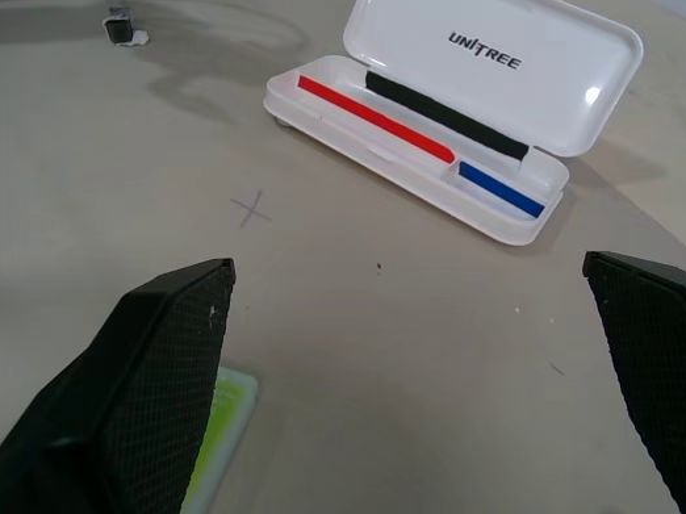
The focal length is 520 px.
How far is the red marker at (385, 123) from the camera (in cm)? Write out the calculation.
Real size ≈ 12.3 cm
Edges: (299, 79), (455, 159)
Size in pixels = √((455 - 299)² + (159 - 79)²) = 175 px
Depth = focal length · real size / size in pixels = 520 · 12.3 / 175 = 36.5 cm
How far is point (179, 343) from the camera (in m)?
0.075
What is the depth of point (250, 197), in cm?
29.1
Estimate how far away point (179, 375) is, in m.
0.075
